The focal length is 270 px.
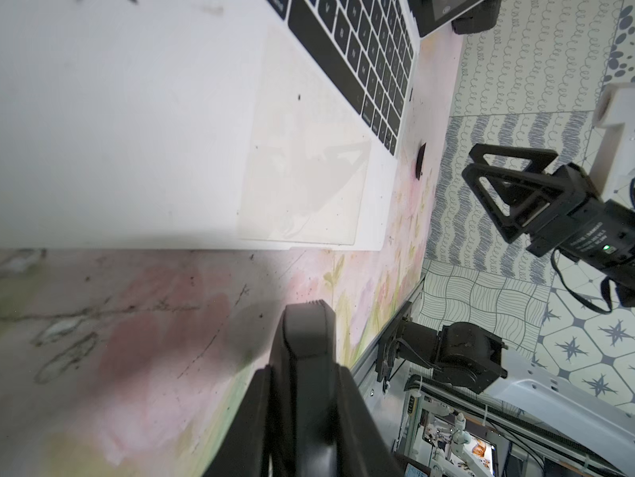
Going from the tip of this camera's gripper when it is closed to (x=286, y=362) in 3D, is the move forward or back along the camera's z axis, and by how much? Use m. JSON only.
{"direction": "back", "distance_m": 0.022}

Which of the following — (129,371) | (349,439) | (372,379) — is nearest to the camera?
(349,439)

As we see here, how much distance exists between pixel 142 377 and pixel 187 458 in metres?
0.055

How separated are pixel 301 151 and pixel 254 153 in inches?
1.38

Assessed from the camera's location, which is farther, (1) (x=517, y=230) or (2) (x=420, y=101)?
(2) (x=420, y=101)

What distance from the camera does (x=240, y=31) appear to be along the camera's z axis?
94 mm

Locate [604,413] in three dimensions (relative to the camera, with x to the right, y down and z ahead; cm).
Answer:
(37.9, 21.8, 38.7)

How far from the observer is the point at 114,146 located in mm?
69

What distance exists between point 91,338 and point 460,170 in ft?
2.624

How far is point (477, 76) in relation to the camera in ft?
2.242

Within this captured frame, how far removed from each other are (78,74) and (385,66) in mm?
219

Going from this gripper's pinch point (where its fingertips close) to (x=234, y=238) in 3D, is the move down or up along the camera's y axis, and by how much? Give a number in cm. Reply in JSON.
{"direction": "up", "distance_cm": 4.9}

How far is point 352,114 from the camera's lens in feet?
0.608

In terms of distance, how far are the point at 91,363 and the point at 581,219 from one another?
348 mm

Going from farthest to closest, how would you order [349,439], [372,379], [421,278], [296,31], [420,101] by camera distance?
[421,278]
[372,379]
[420,101]
[296,31]
[349,439]

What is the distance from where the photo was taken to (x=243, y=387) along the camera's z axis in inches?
5.81

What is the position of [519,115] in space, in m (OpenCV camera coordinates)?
(0.467, -0.268, 0.648)

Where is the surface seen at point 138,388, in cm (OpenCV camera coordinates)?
(-6.5, 5.1, 9.4)

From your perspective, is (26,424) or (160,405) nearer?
(26,424)

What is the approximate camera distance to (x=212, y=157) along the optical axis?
0.094m

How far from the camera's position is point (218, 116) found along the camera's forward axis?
9.3 centimetres

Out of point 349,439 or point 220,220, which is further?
point 220,220

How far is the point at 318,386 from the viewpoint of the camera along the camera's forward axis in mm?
74

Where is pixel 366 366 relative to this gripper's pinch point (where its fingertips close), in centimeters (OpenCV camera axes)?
(7.1, 11.4, 27.6)

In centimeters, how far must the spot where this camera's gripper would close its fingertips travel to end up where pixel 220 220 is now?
6.4

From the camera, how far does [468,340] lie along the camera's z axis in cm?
42.5

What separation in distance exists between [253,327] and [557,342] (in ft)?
2.608
